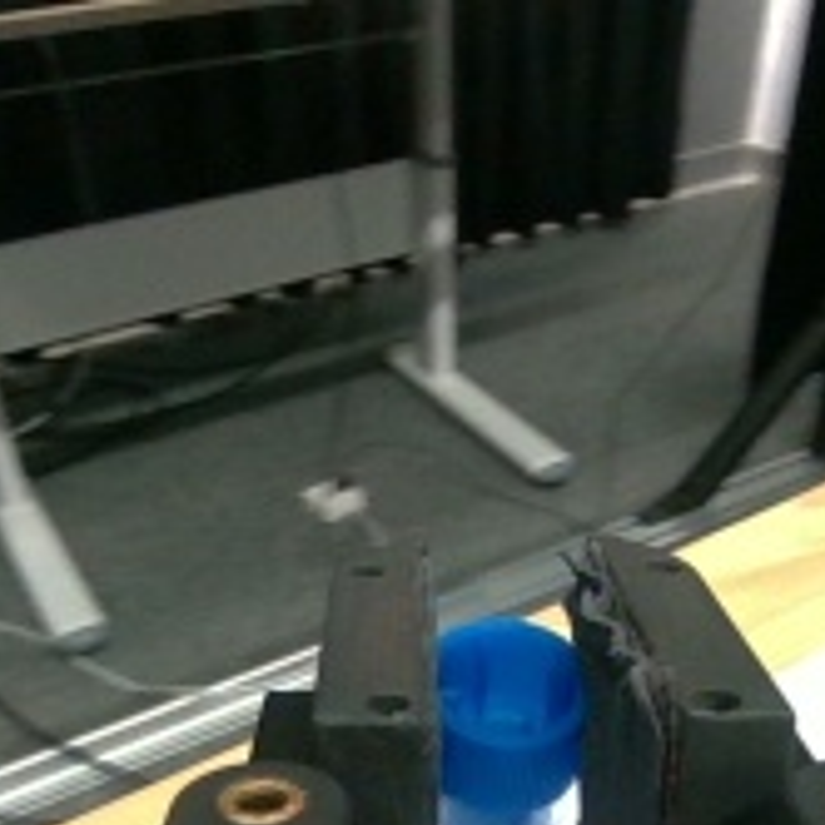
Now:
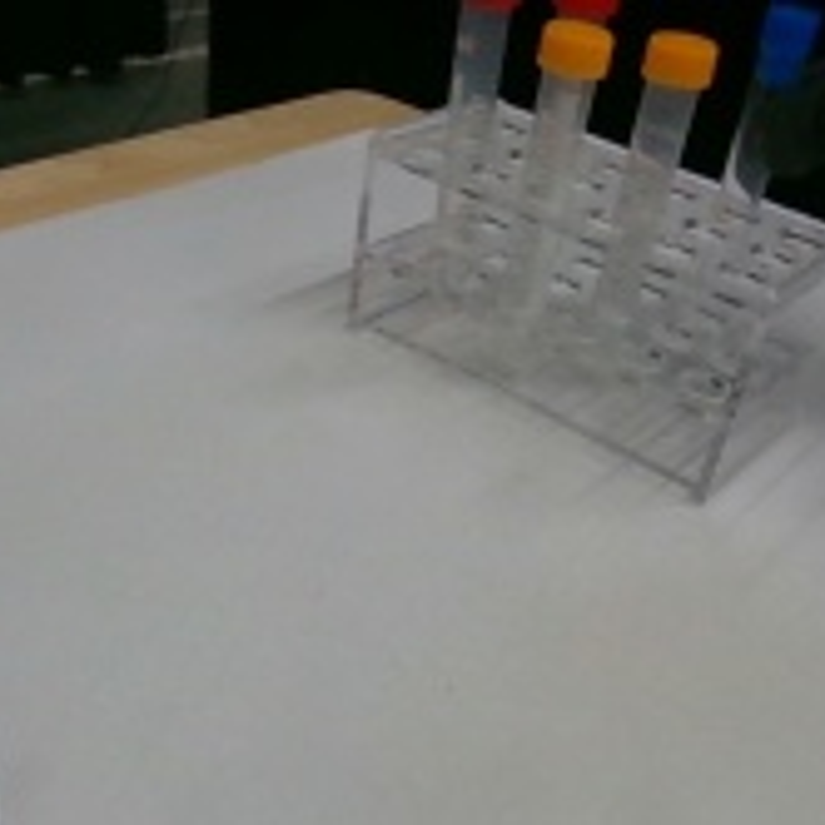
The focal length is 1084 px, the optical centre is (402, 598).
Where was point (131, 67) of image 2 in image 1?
[639, 209]
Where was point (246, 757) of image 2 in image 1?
out of view
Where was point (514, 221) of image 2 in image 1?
out of view
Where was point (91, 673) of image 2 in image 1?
out of view
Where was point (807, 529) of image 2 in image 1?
out of view
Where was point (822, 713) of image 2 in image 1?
out of view
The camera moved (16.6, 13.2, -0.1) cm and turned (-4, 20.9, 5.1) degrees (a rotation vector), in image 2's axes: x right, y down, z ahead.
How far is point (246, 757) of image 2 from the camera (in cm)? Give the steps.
Same point in image 1: out of view, so can't triangulate
Depth ≈ 25.2 cm
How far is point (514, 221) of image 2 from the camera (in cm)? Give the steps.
Same point in image 1: out of view, so can't triangulate
Depth ≈ 35.6 cm
